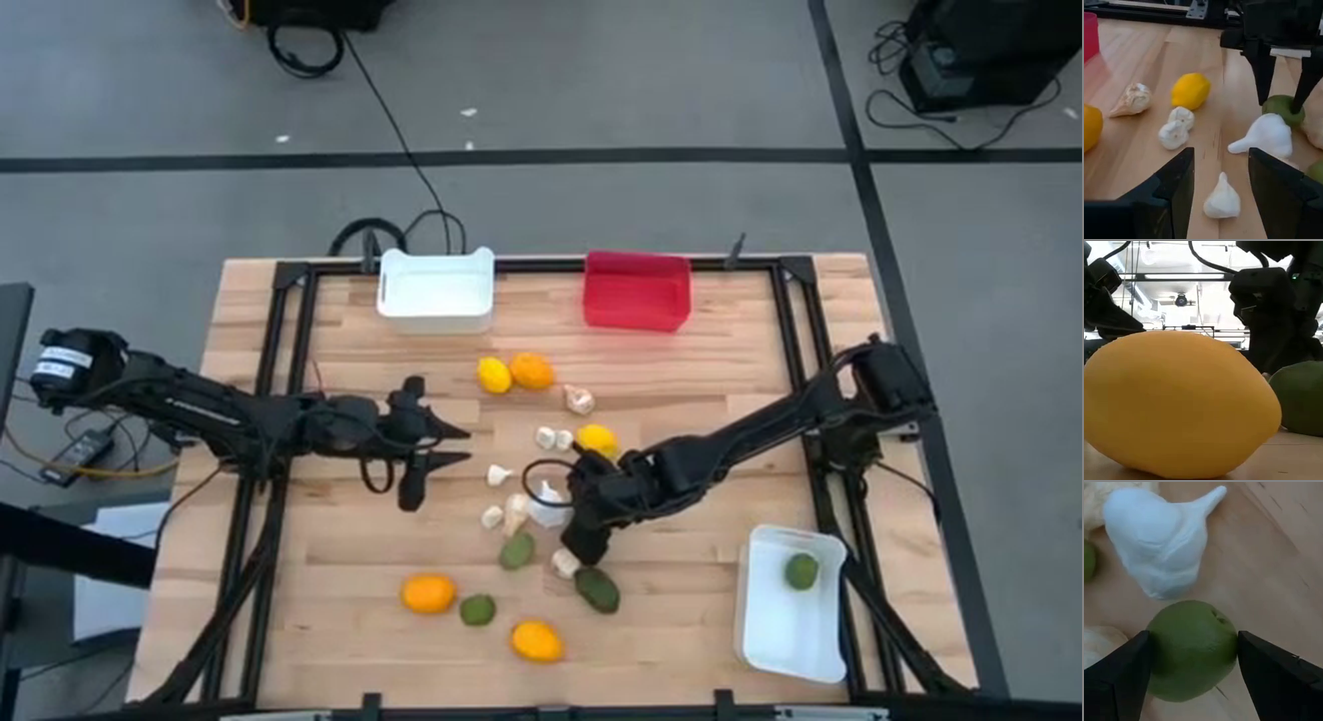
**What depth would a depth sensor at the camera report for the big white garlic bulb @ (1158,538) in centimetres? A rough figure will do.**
Approximately 9 cm.

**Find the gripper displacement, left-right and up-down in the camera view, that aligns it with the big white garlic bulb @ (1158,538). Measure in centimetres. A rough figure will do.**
2 cm left, 5 cm up.

